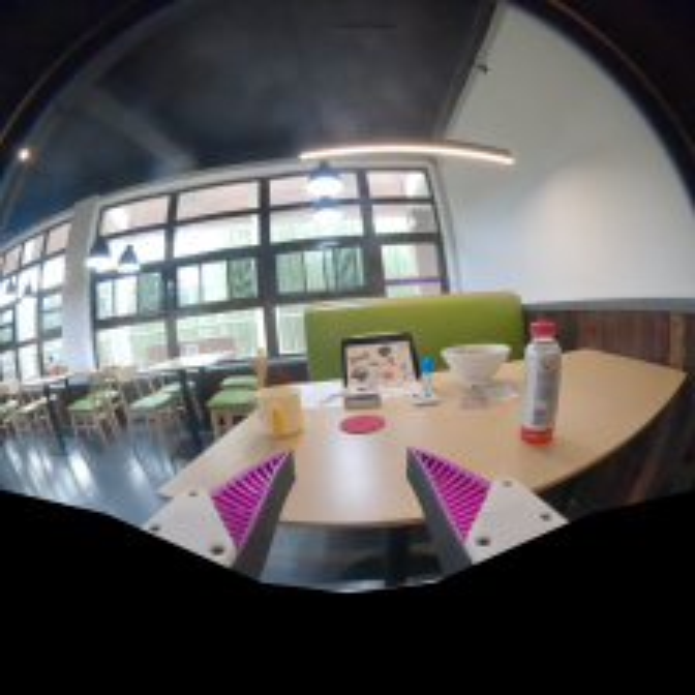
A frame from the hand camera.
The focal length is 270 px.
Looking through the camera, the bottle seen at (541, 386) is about 0.31 meters away.
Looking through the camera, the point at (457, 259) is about 3.06 meters away.
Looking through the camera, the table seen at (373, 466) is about 0.35 meters away.
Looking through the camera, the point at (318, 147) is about 1.08 meters away.
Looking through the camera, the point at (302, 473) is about 0.35 meters away.
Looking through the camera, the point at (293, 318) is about 3.30 meters away.
